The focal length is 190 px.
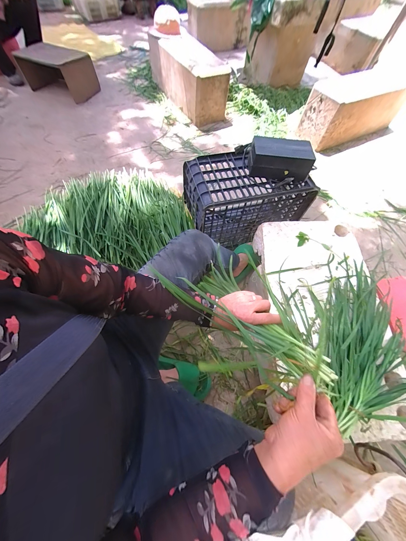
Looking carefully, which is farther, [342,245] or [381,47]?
[381,47]

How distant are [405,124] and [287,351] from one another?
2.198 m

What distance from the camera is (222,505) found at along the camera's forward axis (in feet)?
0.748

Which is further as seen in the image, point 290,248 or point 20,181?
point 20,181

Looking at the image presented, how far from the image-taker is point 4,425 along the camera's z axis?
0.133 m

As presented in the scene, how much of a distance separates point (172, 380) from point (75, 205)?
2.498 feet

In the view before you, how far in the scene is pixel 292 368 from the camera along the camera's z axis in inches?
12.41

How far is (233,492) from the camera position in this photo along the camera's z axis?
232mm

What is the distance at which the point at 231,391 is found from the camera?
0.693 meters

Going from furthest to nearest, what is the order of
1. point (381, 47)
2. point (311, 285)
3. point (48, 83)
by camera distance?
point (381, 47) > point (48, 83) > point (311, 285)

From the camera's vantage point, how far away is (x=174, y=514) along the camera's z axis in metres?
0.242

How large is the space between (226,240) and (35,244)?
0.745 m

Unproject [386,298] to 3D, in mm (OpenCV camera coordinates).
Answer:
(565, 87, 600)

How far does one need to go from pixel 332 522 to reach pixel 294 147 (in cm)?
92.9

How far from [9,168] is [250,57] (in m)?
1.853

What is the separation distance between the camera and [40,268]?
20.5 centimetres

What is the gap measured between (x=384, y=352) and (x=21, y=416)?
2.496ft

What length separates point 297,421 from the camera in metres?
0.248

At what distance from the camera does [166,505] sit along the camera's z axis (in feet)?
0.835

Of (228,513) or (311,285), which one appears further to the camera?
(311,285)

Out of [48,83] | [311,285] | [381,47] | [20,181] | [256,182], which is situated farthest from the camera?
[381,47]

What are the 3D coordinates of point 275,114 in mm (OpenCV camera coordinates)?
(558, -1196, 1489)

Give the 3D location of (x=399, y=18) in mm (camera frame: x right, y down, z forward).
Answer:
(1284, -1643, 1269)
